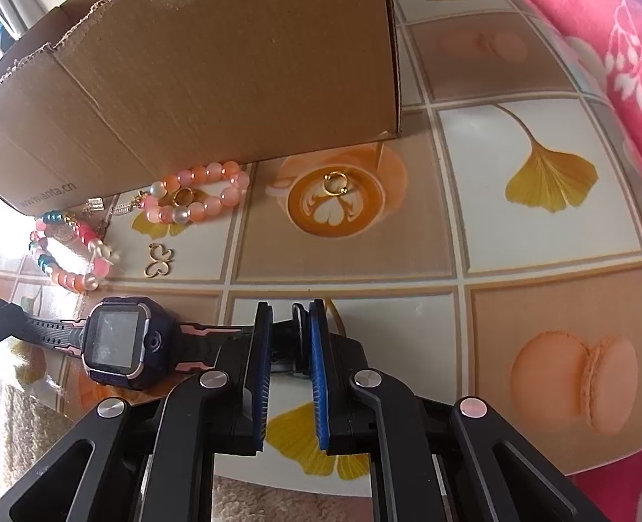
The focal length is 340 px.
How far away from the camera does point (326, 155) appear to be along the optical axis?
165 mm

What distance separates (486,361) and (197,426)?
0.316ft

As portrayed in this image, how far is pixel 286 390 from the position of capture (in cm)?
12.3

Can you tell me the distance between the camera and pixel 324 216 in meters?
0.151

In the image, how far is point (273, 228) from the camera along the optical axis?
15.4cm

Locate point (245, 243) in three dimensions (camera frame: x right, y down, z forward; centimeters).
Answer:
(-3.3, -0.8, 15.4)

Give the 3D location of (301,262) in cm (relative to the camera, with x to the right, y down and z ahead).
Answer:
(-0.8, 0.1, 14.4)

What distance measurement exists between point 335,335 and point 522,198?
0.099 meters

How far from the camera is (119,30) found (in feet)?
0.303

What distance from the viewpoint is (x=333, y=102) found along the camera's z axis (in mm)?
137

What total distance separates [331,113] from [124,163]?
114mm

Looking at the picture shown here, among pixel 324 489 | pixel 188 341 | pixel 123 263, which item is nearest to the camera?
pixel 324 489

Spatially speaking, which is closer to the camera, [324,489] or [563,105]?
[324,489]

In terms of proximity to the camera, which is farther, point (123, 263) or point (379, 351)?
point (123, 263)

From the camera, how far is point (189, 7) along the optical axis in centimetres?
9.0

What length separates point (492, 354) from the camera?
0.112 m

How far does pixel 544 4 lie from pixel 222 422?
39.8cm
